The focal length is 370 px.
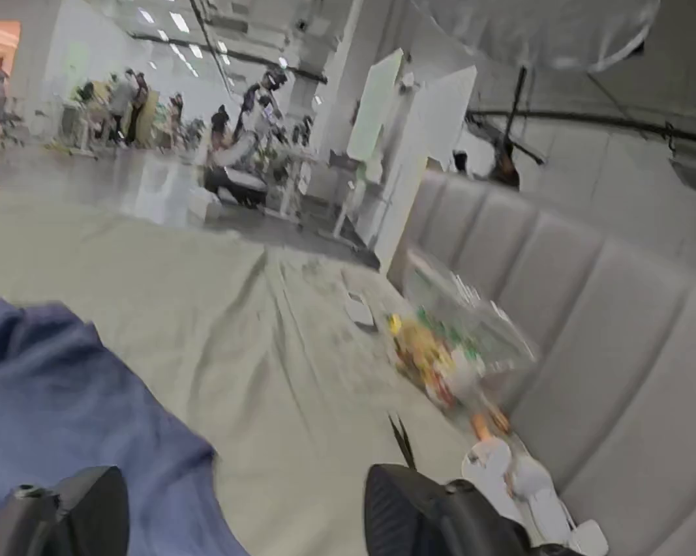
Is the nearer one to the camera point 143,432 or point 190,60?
point 143,432

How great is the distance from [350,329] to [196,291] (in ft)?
0.937

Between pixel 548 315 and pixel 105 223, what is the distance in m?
0.930

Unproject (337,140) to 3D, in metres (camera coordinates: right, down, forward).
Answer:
(-0.085, -2.103, 5.497)

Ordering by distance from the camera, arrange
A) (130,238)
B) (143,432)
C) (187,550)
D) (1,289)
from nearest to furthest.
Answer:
1. (187,550)
2. (143,432)
3. (1,289)
4. (130,238)

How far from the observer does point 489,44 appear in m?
0.972

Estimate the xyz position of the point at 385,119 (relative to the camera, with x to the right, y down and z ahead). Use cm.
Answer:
(46.0, -164.5, 371.2)

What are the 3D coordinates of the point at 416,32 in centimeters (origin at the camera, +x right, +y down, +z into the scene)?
(139.3, -407.7, 543.7)

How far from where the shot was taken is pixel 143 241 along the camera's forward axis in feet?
2.344

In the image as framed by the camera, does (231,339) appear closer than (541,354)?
Yes

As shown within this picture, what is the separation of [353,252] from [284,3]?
5675mm

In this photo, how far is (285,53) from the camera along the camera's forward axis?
6.274m

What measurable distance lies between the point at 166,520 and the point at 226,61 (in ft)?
24.650

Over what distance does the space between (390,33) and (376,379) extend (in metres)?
6.287

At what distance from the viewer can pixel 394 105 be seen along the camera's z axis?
389.7cm

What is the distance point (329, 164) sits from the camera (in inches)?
147.82

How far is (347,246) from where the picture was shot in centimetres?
378.9

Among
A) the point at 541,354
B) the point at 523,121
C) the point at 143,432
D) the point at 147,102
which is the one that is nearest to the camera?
the point at 143,432

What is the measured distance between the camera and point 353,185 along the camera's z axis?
4.319m

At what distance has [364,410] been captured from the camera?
1.536 ft

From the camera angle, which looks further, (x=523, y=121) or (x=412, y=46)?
(x=523, y=121)

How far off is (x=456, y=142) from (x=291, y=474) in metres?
2.540

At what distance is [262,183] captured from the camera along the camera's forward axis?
385.6 cm
